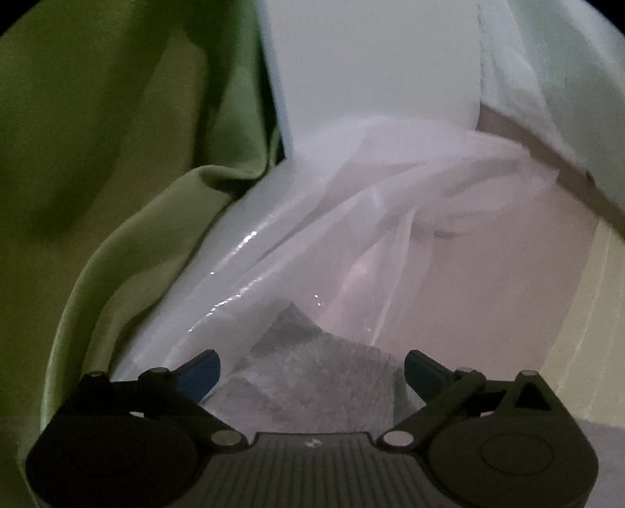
> I want to know how far pixel (289, 127) is from the camera.
20.3cm
> From this vantage point, how far off is the white panel located at (374, 66)?
21.1cm
> Distance of the green cloth located at (116, 176) from the lens?
17.6cm
> Relative to the camera, is pixel (504, 130) nearer than pixel (175, 59)? (Y/N)
N
